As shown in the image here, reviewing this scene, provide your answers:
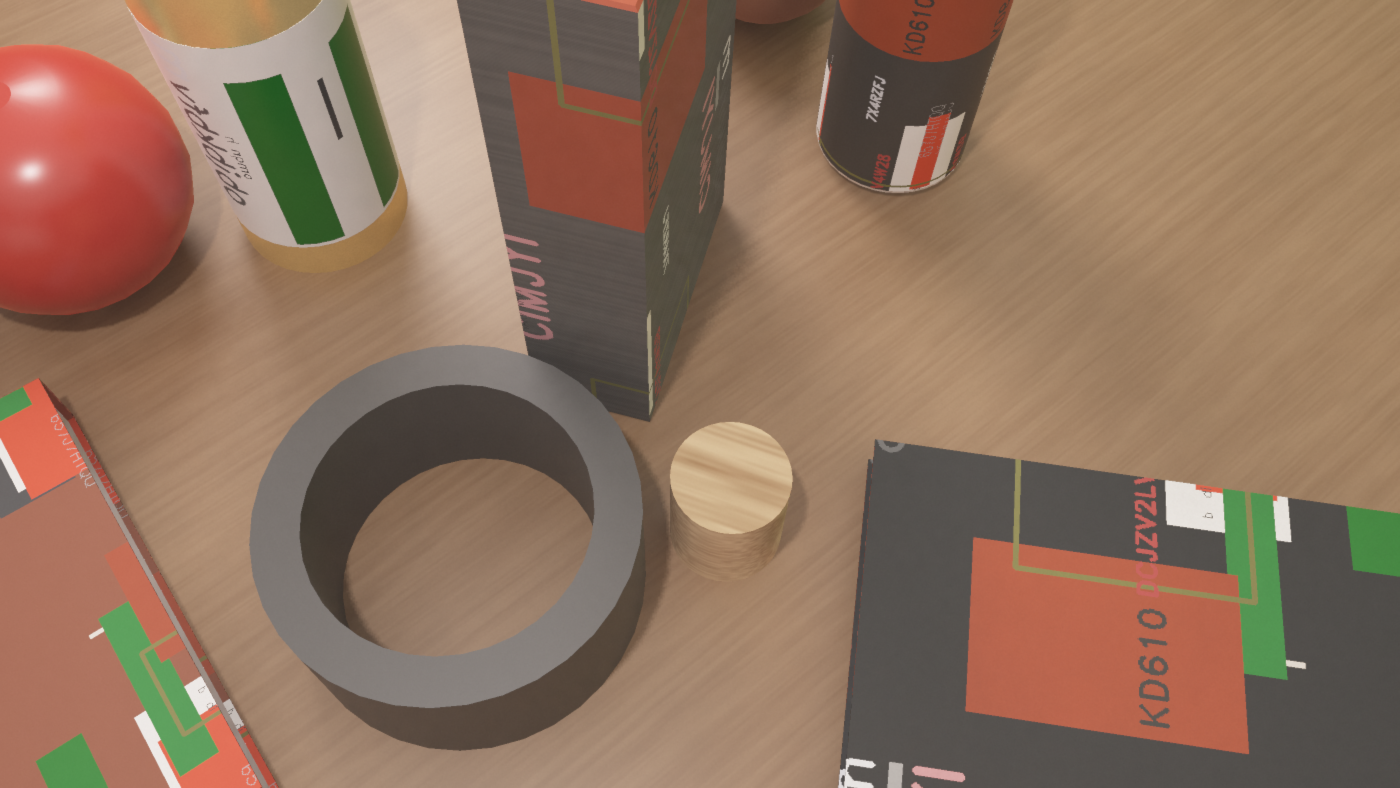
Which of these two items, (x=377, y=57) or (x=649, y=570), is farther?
(x=377, y=57)

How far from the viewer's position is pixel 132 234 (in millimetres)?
363

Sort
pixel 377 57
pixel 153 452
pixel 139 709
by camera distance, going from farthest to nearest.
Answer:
pixel 377 57
pixel 153 452
pixel 139 709

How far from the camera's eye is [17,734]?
0.314 m

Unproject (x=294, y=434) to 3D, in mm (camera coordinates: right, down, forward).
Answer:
(-109, 11, 329)

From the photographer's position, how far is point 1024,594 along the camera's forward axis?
13.68 inches

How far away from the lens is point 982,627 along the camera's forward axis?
34.3 cm

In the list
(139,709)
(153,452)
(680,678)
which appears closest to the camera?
(139,709)

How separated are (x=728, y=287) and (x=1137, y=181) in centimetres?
15.3

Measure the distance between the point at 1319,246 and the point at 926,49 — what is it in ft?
0.547

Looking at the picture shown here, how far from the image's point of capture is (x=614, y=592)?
310 millimetres

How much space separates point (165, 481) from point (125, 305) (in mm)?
68

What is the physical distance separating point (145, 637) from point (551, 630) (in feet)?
0.368

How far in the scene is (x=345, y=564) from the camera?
362mm

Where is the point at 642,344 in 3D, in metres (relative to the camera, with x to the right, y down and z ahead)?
(-0.016, -0.014, 0.344)

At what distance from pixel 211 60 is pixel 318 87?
0.031 meters

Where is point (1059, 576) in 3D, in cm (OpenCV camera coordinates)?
(10.2, 5.2, 35.0)

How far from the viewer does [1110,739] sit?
1.079ft

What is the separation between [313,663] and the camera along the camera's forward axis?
0.985ft

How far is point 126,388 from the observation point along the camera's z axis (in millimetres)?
388

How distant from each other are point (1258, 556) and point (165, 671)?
0.997ft

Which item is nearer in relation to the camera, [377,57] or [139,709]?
[139,709]
